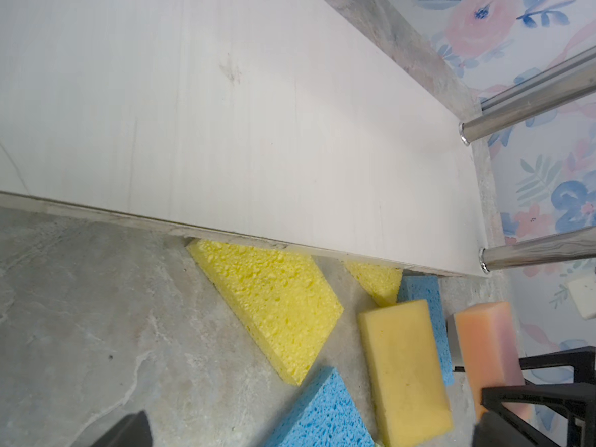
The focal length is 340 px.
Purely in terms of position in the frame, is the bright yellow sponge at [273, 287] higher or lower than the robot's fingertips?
Higher
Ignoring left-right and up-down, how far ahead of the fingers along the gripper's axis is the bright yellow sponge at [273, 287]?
Approximately 140 millimetres
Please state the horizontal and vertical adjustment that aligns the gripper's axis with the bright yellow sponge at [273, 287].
Left by 28 millimetres, down by 54 millimetres
